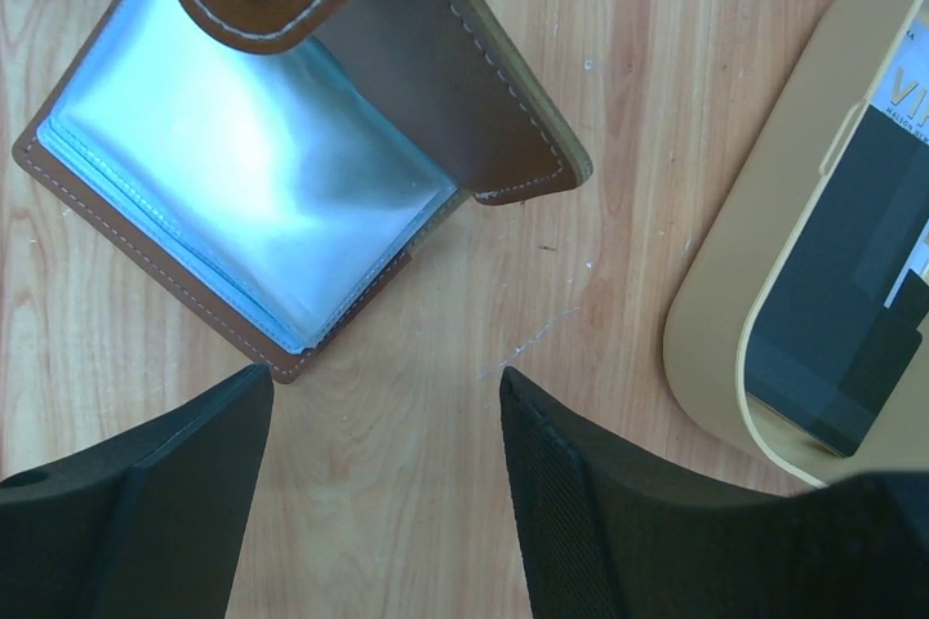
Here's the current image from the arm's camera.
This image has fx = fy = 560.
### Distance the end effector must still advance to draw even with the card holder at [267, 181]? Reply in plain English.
The card holder at [267, 181]: 4.0 cm.

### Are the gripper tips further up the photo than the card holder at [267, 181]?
No.

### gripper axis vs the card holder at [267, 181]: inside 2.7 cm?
no

